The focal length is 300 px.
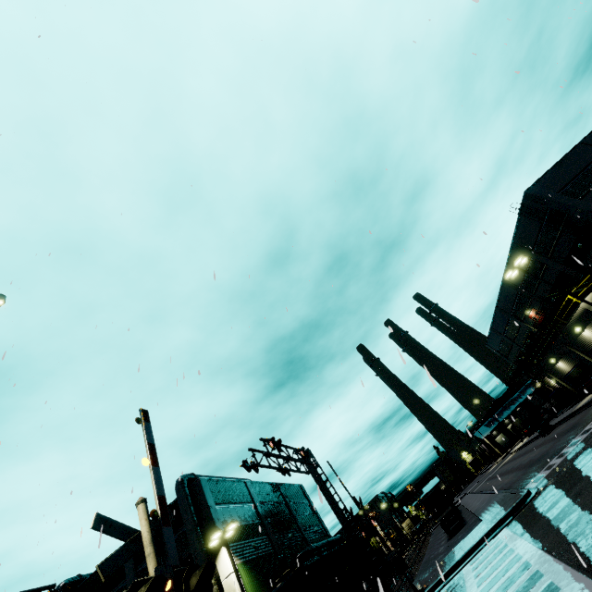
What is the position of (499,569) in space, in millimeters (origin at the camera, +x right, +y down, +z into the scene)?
(7052, 9494, 10281)

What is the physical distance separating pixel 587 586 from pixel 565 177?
3604 centimetres

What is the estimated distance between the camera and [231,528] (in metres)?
23.4

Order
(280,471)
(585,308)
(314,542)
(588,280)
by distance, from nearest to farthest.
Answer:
1. (280,471)
2. (585,308)
3. (588,280)
4. (314,542)

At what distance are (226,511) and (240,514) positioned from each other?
209 centimetres

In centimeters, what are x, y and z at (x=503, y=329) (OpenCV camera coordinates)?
(3626, 590, 5169)

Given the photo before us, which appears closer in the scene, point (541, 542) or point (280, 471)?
point (541, 542)

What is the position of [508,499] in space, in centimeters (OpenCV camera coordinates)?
(1295, 1239, 1806)

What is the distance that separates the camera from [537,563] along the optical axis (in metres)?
8.19

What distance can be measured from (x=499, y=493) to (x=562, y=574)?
21.1m

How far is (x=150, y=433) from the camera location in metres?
7.30

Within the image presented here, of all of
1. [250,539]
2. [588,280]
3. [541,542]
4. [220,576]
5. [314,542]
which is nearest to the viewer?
[541,542]

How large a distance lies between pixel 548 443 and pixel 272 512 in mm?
28953

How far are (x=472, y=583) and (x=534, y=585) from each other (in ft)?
18.6

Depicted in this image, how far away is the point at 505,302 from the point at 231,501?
46355 millimetres

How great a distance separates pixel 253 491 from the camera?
32.8m

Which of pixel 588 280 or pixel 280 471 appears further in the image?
pixel 588 280

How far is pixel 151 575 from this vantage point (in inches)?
187

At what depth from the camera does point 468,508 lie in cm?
3353

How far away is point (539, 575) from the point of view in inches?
296

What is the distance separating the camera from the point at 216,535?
2244 cm

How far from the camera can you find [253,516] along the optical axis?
98.7ft
